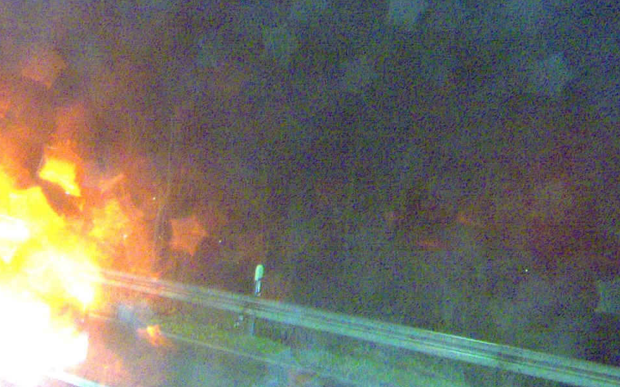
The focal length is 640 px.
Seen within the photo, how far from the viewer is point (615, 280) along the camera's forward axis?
24.8 metres

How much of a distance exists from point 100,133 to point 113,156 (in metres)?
0.91

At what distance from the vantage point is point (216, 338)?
32.0ft

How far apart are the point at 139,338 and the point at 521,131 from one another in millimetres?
8737

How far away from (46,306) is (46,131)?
2136 cm

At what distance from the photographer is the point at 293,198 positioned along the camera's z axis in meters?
16.1

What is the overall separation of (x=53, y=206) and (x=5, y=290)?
14491 millimetres

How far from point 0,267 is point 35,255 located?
0.28 meters

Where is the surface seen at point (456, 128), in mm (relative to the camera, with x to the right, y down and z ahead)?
(3834, -1643, 17101)

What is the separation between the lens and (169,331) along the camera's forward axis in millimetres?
10087

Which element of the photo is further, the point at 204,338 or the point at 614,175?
the point at 614,175

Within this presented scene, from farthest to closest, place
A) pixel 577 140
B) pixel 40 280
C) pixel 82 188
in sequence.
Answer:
pixel 82 188
pixel 577 140
pixel 40 280

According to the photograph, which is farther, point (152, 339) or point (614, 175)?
point (614, 175)

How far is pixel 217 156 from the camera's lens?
18.3 meters

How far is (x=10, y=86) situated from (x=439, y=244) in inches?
1225

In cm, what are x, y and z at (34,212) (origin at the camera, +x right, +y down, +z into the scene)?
(-818, 55, 1868)

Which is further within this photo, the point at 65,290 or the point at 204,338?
the point at 204,338

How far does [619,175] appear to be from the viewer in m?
26.8

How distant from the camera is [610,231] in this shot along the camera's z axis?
24643 mm

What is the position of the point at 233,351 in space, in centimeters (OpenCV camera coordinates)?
(-114, 226, 930)

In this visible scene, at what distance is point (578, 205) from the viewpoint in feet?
49.1

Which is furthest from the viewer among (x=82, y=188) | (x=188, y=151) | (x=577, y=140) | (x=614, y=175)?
(x=614, y=175)

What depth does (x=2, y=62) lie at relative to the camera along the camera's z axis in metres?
38.2
